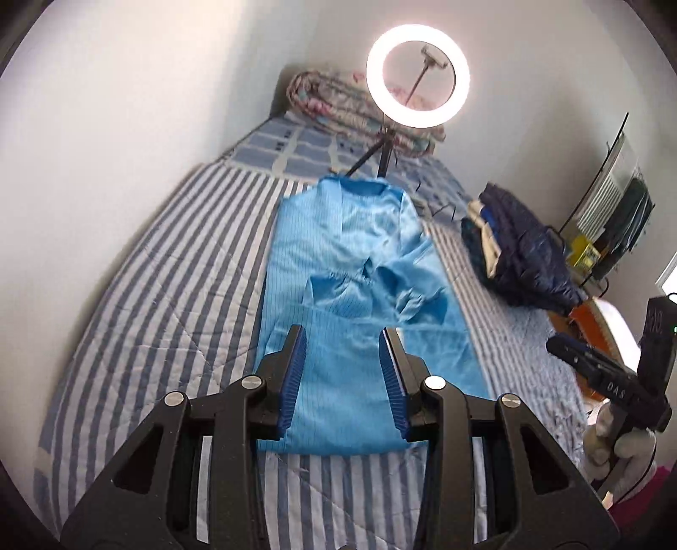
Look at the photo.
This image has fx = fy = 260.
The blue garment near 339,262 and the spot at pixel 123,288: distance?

That's roughly 29.2 centimeters.

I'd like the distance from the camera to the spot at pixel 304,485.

About 17.0 centimeters.

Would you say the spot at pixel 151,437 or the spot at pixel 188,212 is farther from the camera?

The spot at pixel 188,212 lies farther out.

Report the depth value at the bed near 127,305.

The depth is 22.0 centimeters.

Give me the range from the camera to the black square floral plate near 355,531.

I can't answer that: there isn't a black square floral plate in the photo.

